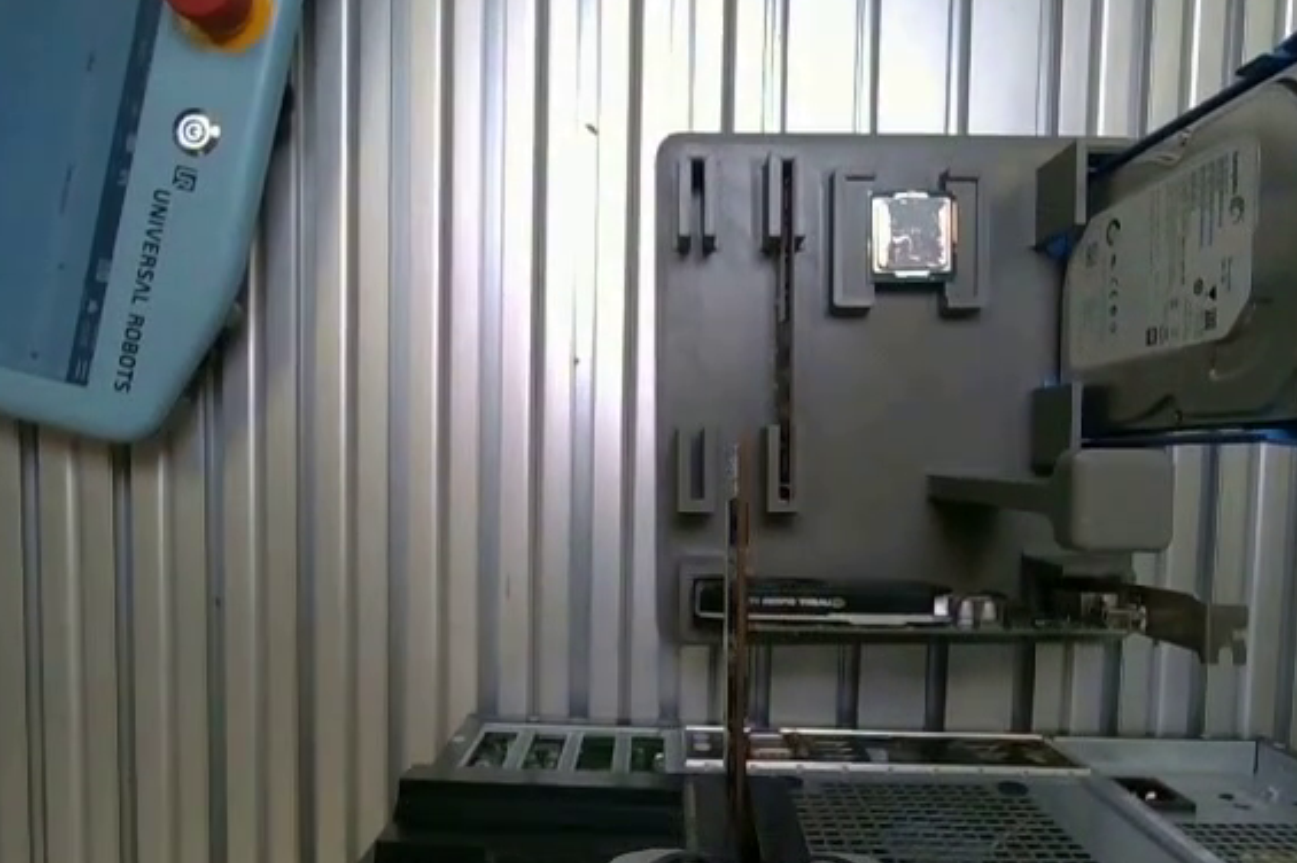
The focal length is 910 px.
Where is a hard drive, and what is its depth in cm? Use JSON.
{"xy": [1215, 304], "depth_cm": 28.1}
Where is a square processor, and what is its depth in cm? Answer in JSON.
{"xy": [914, 235], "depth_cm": 36.8}
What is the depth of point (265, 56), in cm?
33.8
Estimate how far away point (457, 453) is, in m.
0.388
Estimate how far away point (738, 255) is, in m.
0.379
